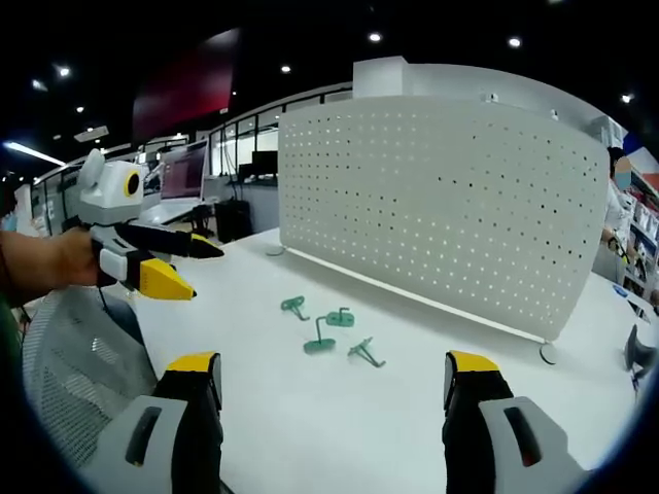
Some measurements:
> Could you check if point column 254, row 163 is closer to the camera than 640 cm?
yes
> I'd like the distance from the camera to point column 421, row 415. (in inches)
7.1 in
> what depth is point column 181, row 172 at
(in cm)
68.3 cm
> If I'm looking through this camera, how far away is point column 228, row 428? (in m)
0.157 m
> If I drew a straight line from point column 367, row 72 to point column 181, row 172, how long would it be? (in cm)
271.9 cm
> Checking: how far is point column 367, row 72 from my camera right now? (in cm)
209.3 cm
